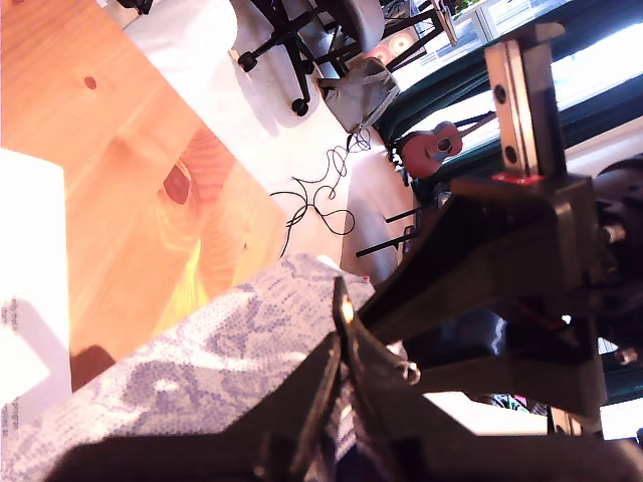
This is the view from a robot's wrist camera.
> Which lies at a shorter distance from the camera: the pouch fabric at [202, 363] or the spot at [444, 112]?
the pouch fabric at [202, 363]
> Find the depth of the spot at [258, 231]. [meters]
0.441 meters
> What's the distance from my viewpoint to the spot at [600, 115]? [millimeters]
3147 millimeters
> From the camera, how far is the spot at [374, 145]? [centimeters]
332.8 centimeters
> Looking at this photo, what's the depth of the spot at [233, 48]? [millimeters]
2060 millimeters
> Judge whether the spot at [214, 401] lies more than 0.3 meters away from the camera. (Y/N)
N
